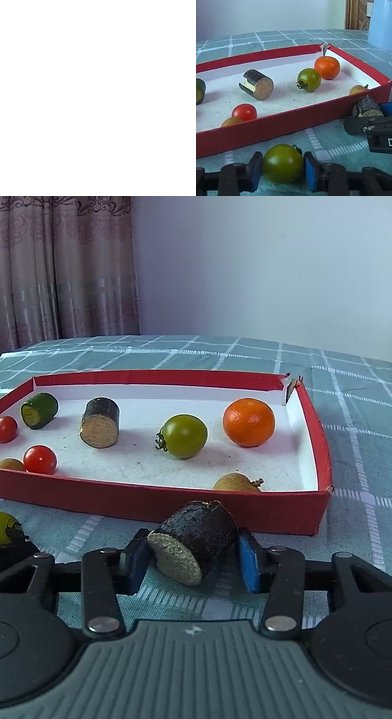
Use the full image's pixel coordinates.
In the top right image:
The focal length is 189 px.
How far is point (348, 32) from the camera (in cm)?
67.7
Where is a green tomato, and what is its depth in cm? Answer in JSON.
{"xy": [283, 163], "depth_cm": 12.9}
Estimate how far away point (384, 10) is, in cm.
45.2
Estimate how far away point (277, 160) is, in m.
0.131
